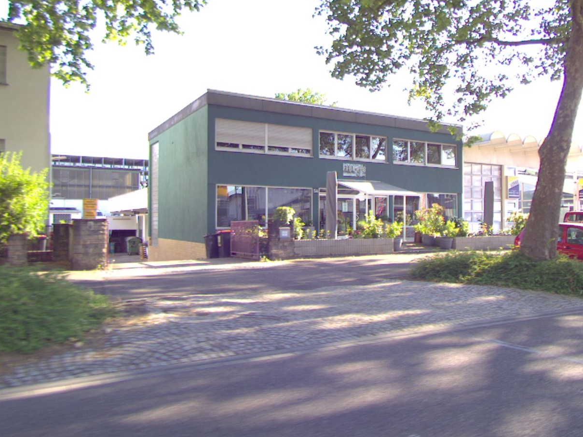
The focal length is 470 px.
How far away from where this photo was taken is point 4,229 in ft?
40.8

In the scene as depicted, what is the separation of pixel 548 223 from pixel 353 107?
46.3 feet

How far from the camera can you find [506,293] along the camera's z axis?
935 cm

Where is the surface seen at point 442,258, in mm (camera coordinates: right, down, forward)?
(3874, 976, 12176)

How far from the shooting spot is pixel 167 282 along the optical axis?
10.3 metres

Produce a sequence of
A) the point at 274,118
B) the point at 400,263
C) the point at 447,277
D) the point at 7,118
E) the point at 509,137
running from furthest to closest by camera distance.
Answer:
the point at 509,137, the point at 274,118, the point at 7,118, the point at 400,263, the point at 447,277

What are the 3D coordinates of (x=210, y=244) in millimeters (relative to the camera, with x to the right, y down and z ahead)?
(-3241, 1024, 19144)

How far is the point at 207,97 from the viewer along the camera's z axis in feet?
66.3

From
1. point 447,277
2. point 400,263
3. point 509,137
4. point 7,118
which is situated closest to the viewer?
point 447,277

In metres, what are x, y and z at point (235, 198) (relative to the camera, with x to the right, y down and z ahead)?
(-3.50, -1.19, 29.55)

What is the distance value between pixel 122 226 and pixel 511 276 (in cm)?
4681

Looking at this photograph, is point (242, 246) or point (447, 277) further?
point (242, 246)

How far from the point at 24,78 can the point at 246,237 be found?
31.8 feet

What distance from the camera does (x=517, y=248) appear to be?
11490mm

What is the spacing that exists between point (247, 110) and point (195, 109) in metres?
2.39

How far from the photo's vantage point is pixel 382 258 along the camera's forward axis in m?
15.4

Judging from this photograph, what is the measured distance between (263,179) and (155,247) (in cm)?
941

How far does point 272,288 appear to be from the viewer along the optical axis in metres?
9.73

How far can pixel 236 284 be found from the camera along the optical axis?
10.2m

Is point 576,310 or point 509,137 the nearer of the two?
point 576,310

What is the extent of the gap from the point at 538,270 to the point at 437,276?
85.8 inches

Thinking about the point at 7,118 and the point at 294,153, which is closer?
the point at 7,118

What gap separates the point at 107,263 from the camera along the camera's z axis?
44.5ft
